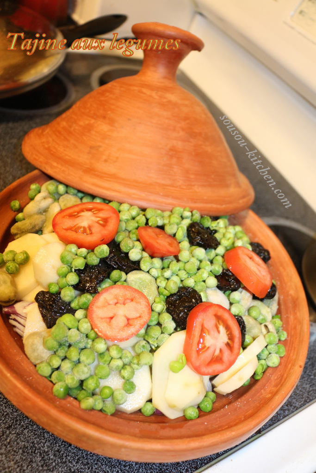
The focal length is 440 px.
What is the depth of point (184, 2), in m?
0.686
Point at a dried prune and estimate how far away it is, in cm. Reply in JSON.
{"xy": [182, 304], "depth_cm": 41.4}
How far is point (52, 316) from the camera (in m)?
0.388
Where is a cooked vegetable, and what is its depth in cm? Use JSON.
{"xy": [175, 383], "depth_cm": 38.3}
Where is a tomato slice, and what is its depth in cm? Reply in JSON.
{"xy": [212, 339], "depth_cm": 39.1}
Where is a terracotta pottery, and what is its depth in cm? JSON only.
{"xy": [145, 138], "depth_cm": 47.7}
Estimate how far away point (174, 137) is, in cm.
48.7
